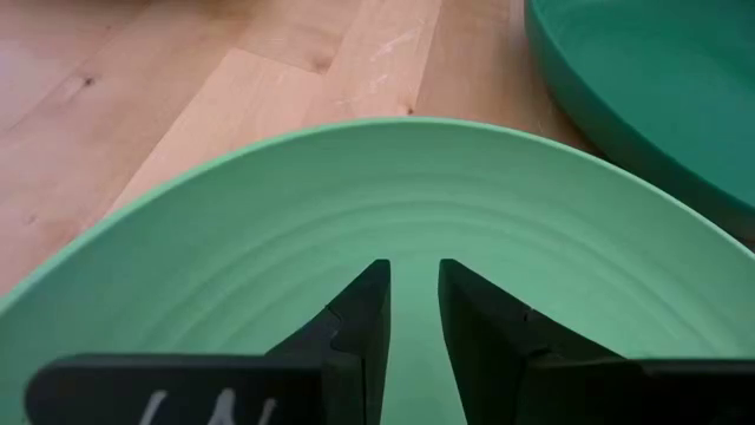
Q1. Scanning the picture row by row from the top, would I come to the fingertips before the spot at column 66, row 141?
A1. no

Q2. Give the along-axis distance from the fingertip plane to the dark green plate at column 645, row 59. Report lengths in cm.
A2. about 18.6 centimetres

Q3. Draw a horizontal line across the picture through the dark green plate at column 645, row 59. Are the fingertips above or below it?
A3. below

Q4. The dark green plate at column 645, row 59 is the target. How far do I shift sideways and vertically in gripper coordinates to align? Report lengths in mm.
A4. right 172 millimetres, then up 68 millimetres

